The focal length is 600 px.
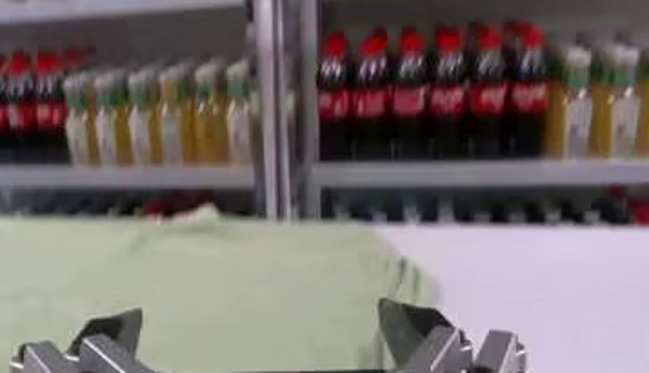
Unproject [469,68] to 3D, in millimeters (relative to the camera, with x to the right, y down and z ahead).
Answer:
(180, -149, 790)

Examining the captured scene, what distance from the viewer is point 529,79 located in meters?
0.78

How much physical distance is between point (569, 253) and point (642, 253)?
5.1 centimetres

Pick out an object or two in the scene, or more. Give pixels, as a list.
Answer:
- shirt (115, 302)

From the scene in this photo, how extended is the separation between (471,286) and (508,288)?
2.3 centimetres

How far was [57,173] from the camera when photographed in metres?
0.82

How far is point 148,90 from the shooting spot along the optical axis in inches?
31.66

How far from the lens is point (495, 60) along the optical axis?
771mm

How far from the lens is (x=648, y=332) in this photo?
1.254 feet

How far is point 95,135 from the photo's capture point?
2.711ft

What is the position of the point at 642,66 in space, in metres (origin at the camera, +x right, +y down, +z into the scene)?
(0.390, -0.149, 0.801)

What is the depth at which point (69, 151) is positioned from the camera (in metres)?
0.85

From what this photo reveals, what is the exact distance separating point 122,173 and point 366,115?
1.120ft

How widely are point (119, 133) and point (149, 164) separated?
0.06 m

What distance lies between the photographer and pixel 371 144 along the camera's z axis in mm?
807

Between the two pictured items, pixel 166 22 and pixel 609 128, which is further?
pixel 166 22
